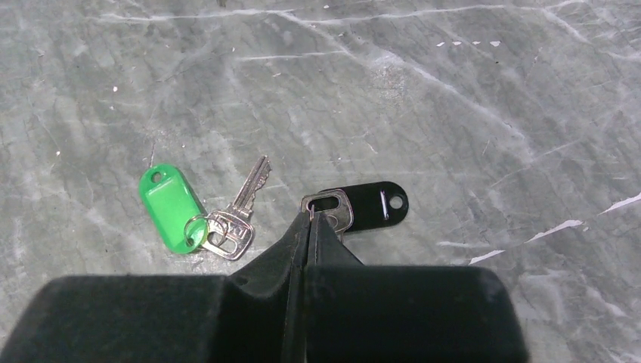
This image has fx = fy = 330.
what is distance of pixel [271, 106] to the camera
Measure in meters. 0.173 meters
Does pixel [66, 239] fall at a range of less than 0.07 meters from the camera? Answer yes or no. No
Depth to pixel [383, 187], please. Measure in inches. 6.3 inches
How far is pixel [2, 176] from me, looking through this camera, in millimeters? 170 millimeters
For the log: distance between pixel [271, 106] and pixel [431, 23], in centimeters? 10.0 centimeters
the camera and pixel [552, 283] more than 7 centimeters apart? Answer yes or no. Yes
